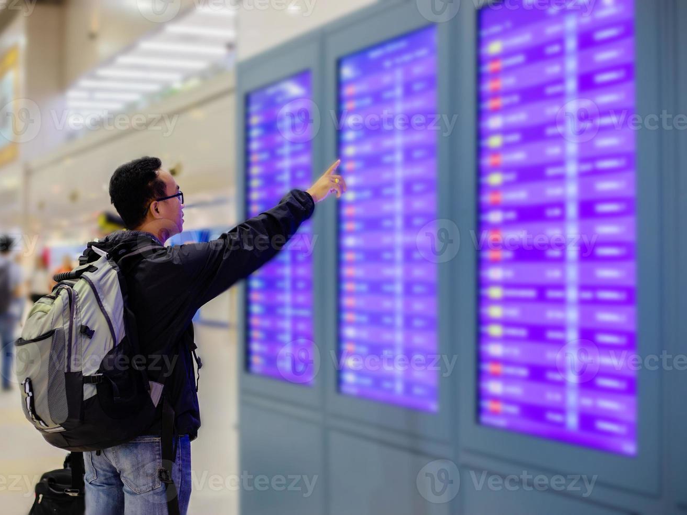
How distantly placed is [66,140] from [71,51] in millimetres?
1172

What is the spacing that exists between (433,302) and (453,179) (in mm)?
542

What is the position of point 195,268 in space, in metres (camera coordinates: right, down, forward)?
(-0.39, 0.03, 1.76)

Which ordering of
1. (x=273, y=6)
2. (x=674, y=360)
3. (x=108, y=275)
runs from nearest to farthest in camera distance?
(x=108, y=275), (x=674, y=360), (x=273, y=6)

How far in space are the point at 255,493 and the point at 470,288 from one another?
1971 millimetres

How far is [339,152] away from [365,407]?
1.29 meters

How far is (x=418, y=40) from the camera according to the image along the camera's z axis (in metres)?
2.98

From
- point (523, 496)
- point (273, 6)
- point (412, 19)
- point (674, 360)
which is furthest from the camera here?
point (273, 6)

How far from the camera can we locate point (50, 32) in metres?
9.27

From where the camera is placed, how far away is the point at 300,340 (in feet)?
12.0

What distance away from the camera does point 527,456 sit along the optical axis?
98.5 inches

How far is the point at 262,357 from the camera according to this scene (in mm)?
3963

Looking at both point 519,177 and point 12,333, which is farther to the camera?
point 12,333

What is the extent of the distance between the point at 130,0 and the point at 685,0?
18.5 feet

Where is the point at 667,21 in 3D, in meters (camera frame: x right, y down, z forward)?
(1.01, -0.73, 2.08)

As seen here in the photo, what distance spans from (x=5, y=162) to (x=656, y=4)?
1113 cm

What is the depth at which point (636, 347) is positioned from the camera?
85.2 inches

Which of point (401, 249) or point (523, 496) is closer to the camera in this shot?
point (523, 496)

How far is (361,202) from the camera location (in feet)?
10.8

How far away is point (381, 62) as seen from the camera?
3180mm

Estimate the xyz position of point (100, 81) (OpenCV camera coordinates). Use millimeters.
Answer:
(-2775, -2015, 7546)

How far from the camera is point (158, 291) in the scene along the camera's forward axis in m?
1.76

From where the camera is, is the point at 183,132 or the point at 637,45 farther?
the point at 183,132
